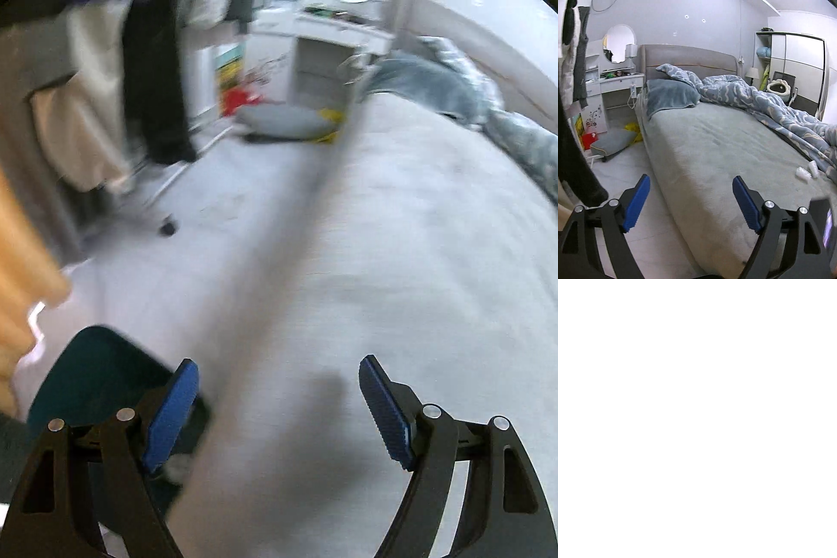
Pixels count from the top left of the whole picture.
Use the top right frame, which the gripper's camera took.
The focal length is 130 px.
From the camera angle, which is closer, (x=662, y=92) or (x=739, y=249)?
(x=739, y=249)

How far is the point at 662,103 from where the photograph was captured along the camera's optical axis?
2.836 feet

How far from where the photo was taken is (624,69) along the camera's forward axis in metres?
1.248

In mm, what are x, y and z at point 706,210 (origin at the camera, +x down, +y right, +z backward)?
(175, 23, -292)

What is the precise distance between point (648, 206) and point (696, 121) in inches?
22.04

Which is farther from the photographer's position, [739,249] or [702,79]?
[702,79]

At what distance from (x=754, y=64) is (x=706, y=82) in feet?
5.148

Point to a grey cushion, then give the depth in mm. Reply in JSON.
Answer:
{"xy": [614, 142], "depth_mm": 1047}

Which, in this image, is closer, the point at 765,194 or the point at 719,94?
the point at 765,194

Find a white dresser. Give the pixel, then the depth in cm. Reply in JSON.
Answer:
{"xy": [614, 90], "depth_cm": 111.1}

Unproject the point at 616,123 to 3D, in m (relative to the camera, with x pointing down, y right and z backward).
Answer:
(-0.212, -1.038, -1.461)

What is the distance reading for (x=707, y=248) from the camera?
10.14 inches

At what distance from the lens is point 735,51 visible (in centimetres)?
192.9

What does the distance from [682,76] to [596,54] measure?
1.141 m

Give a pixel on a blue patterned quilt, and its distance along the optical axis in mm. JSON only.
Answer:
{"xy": [777, 107], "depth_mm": 668}

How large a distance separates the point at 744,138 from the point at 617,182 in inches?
33.75

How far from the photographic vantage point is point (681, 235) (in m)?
0.529

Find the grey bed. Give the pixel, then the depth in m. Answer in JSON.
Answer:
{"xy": [713, 150], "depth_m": 0.458}

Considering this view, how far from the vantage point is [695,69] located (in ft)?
5.134

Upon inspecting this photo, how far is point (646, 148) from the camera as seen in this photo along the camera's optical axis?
943mm

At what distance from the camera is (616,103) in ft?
4.467
